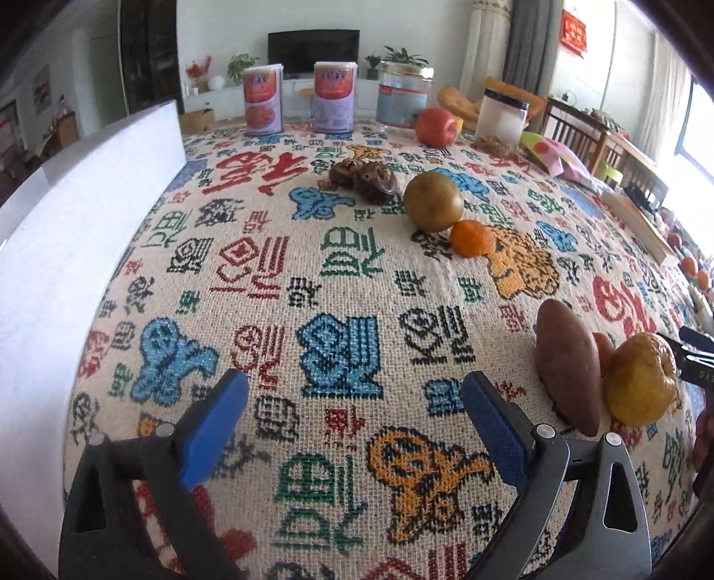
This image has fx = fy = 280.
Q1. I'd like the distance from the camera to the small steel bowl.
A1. not in view

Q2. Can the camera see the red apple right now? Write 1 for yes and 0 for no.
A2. 1

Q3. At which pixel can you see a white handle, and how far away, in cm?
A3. not in this picture

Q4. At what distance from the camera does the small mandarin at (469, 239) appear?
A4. approximately 18.6 cm

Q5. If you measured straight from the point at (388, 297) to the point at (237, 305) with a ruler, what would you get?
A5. approximately 9.2 cm

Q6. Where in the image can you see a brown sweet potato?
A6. (569, 366)

